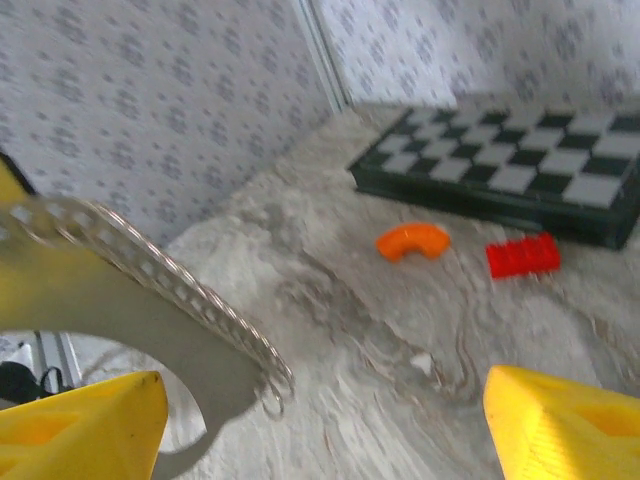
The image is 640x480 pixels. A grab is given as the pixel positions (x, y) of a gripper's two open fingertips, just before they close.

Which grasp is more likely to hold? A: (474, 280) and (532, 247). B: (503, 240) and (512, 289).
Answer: B

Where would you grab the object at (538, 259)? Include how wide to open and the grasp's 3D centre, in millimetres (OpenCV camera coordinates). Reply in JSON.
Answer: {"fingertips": [[476, 267], [570, 255]], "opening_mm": 88, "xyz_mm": [206, 21, 400]}

